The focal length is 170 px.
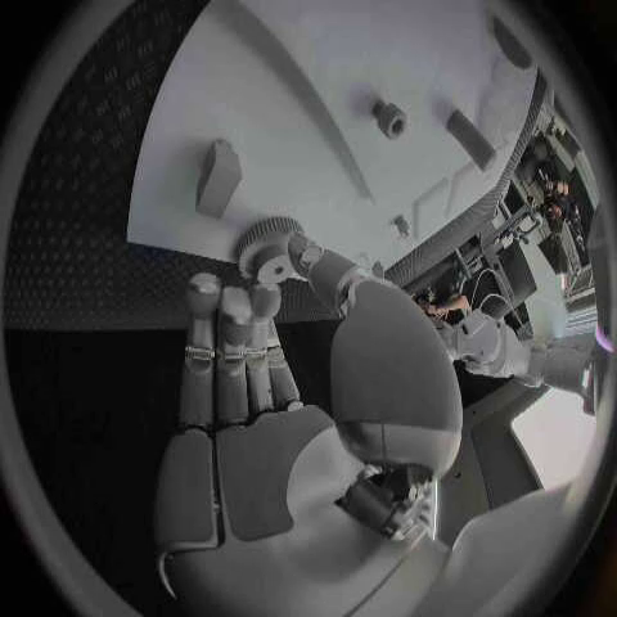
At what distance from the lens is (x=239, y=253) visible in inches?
5.20

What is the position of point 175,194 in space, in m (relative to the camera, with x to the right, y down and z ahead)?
(-0.069, -0.049, 0.070)

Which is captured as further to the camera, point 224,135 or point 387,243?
point 387,243

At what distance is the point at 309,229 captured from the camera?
5.74 inches

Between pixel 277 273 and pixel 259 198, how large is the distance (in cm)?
5.1

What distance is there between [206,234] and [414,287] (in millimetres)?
1582

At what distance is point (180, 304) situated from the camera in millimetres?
156

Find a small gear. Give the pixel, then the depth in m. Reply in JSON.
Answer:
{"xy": [270, 246], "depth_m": 0.120}

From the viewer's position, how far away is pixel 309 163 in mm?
92

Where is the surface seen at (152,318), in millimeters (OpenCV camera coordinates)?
(-166, 9, 148)

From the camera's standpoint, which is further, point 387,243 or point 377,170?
point 387,243

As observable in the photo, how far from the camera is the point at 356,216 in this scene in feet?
0.507

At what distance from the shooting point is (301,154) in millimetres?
85

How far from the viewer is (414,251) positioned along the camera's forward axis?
325 mm

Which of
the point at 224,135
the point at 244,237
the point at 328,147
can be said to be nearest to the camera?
the point at 224,135

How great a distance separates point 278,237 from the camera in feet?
0.378

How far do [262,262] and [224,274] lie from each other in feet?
0.185

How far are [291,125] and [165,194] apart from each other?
7.2cm
